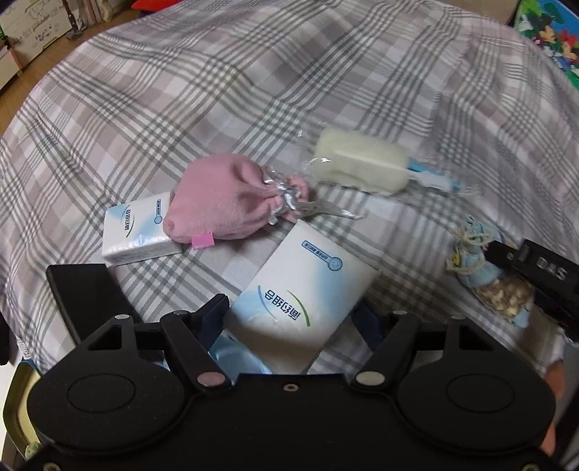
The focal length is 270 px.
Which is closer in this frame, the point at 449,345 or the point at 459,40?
the point at 449,345

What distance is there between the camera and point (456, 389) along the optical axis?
5.0 centimetres

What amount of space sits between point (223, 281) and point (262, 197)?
0.241ft

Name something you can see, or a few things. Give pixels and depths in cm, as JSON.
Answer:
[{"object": "plaid bedsheet", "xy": [253, 108], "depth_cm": 26.9}, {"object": "pale sponge brush", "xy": [358, 159], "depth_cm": 21.6}, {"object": "pink drawstring pouch", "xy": [224, 201], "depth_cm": 18.0}]

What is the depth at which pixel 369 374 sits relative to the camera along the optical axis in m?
0.062

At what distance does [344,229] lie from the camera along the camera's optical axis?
0.733 feet

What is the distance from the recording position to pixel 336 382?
0.205 feet

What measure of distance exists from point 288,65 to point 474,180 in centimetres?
25.4

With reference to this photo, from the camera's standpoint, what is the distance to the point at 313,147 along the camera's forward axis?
0.254 meters

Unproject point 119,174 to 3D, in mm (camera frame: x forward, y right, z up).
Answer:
(229, -175, 63)

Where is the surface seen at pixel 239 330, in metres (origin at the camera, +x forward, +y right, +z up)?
(0.117, -0.024, -0.043)

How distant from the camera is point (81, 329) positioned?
13.4 centimetres

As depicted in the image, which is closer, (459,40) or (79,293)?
(79,293)

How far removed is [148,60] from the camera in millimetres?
259

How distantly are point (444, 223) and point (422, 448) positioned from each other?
0.228 metres

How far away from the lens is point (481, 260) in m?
0.173

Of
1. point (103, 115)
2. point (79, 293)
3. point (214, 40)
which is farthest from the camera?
point (214, 40)

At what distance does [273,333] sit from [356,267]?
0.048 meters
